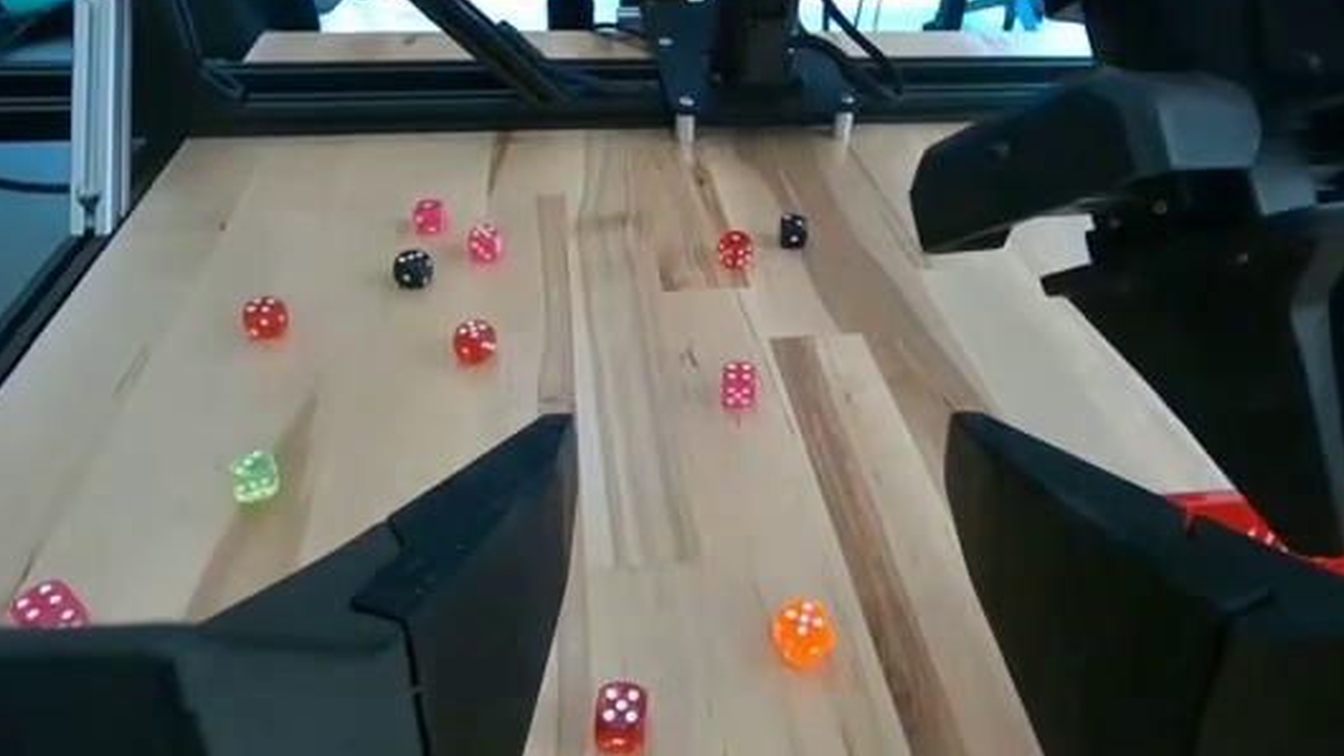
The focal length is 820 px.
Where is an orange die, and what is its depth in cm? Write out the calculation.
Location: (800, 627)
Endpoints: (780, 609), (825, 654)
Span in pixels = sqrt((825 - 780)^2 + (654 - 609)^2) = 64 px
Actual span: about 1.8 cm
Depth = focal length * actual span / span in pixels = 820 * 1.8 / 64 = 23.1 cm
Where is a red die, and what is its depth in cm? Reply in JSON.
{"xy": [51, 597], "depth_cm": 23.8}
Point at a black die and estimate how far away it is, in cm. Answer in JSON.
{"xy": [412, 267], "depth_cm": 38.4}
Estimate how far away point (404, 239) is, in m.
0.420
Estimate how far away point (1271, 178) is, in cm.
15.4
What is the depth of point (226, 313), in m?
0.366
